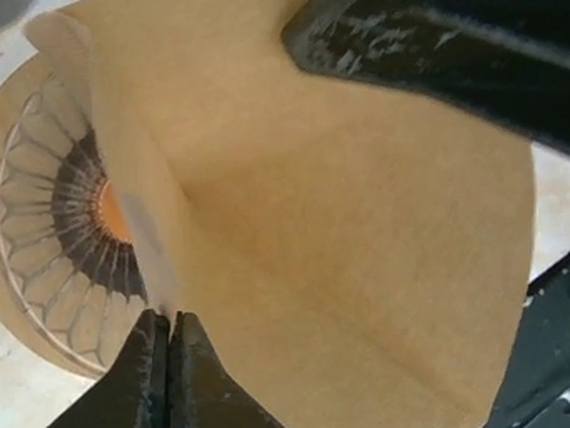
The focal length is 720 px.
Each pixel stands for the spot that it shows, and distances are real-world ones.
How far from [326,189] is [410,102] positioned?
2.7 centimetres

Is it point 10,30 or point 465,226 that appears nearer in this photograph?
point 465,226

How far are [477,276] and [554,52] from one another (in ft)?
0.21

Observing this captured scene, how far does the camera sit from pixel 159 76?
140 mm

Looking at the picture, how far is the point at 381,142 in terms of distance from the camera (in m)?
0.16

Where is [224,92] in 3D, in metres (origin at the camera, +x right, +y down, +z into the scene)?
(-0.013, -0.025, 0.148)

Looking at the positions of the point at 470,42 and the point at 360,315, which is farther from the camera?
the point at 360,315

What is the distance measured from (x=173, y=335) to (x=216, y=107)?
0.05 meters

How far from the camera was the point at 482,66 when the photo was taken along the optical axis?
12.7 centimetres

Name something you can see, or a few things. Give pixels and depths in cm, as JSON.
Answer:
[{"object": "brown coffee filter", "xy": [336, 256], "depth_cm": 17.3}]

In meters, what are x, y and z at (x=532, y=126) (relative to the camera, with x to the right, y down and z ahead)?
(0.040, -0.014, 0.127)

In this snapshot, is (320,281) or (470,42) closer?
(470,42)

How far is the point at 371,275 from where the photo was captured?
17.3cm

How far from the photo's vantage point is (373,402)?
0.17m

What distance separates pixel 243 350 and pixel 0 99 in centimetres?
12.0

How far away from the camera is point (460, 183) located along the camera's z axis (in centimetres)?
16.1

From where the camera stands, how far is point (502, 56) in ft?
0.40

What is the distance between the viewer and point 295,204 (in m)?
0.17
